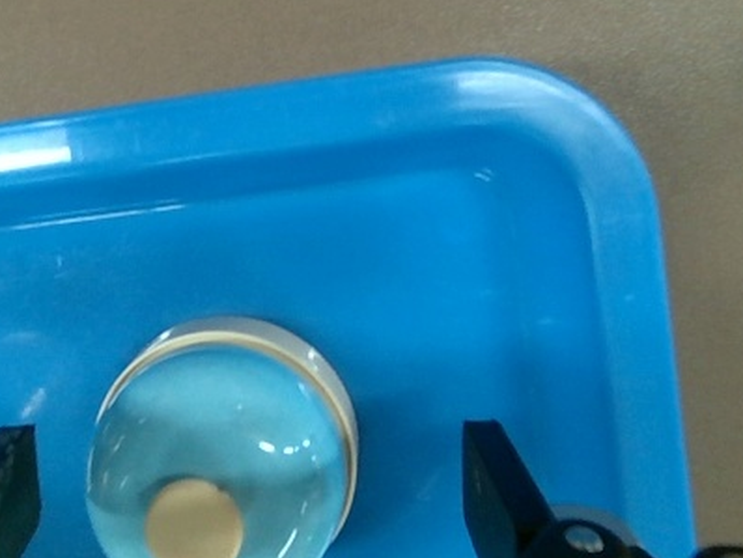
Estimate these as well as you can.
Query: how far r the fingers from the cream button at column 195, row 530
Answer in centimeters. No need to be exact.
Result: About 3cm.
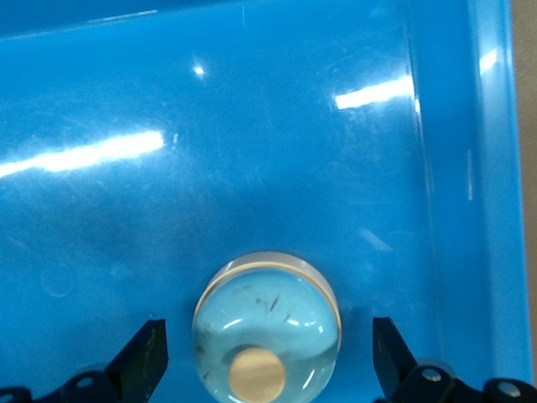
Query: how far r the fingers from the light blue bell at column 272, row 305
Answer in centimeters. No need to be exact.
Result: About 4cm.
